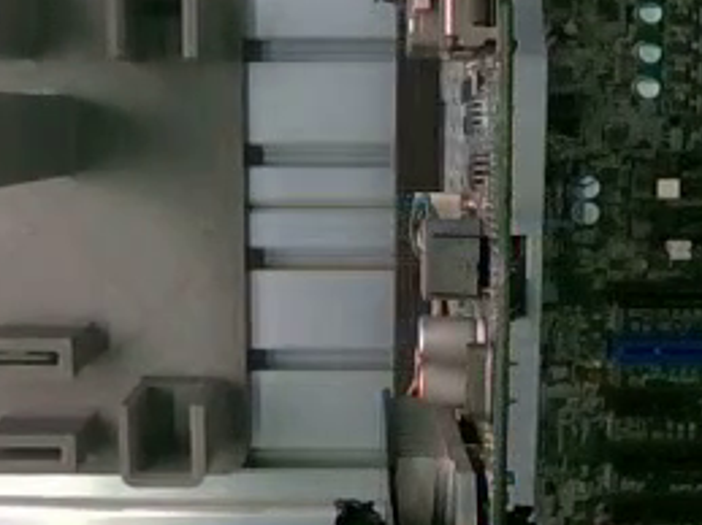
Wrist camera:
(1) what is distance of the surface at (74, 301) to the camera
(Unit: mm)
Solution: ~413 millimetres.
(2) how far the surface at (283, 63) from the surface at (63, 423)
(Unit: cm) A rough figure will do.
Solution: ~16 centimetres.
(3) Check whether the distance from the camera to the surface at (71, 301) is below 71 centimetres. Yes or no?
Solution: Yes.
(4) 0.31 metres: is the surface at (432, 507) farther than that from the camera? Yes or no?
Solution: No.
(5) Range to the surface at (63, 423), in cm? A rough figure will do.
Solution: ~41 centimetres.
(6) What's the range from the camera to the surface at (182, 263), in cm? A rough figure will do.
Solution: ~41 centimetres.
